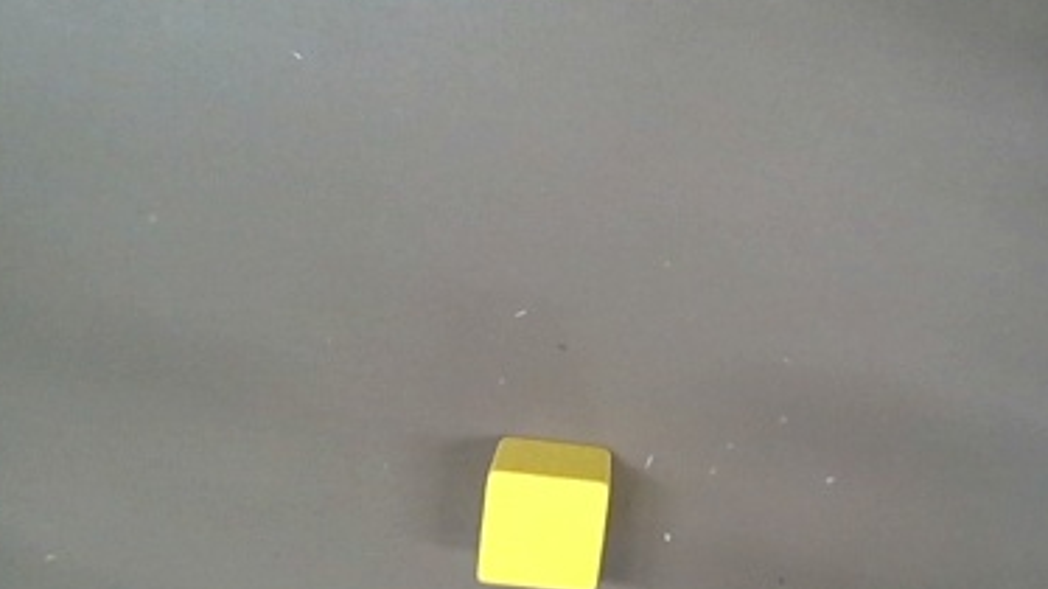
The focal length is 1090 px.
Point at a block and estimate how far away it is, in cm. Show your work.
Location: (545, 514)
Endpoints: (480, 508), (608, 522)
Size in the image = sqrt((608 - 480)^2 + (522 - 508)^2) = 129 px
True size: about 5.3 cm
Depth = focal length * true size / size in the image = 1090 * 5.3 / 129 = 44.8 cm
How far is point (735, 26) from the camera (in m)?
0.444
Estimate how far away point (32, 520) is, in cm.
50.1
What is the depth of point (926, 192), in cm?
45.7
